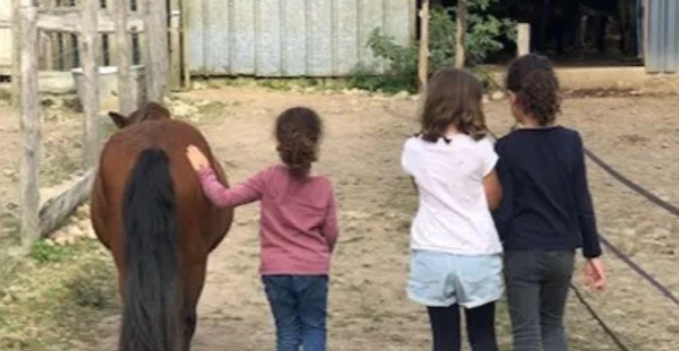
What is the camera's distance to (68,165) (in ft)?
34.3

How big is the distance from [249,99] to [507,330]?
9.11 metres

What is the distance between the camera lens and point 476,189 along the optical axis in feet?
14.8

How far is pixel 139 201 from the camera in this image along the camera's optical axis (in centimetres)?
474

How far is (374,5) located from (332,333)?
33.0 feet

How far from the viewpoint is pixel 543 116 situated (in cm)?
458

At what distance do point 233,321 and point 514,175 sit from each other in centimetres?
257

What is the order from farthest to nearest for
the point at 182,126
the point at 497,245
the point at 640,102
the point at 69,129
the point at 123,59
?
the point at 640,102, the point at 69,129, the point at 123,59, the point at 182,126, the point at 497,245

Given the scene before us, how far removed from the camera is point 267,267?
4.81 meters

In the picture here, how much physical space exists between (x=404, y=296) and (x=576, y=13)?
46.2 feet

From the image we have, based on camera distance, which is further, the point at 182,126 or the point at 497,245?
the point at 182,126

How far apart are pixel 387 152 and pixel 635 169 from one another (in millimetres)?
2201

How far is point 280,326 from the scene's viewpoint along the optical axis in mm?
4864

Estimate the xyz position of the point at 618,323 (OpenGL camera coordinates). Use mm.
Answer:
(1431, -757, -6791)

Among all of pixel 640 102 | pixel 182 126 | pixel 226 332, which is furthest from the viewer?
pixel 640 102

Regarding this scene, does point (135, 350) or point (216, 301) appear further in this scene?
point (216, 301)

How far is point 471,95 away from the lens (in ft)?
14.7

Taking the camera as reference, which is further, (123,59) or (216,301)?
(123,59)

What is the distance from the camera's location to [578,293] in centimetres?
678

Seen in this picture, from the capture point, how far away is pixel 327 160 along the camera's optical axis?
37.7ft

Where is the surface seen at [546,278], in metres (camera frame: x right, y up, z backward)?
(0.72, -0.36, -4.63)

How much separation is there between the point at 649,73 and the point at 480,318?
39.0 feet

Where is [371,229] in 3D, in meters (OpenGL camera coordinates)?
(0.22, -0.36, -8.90)
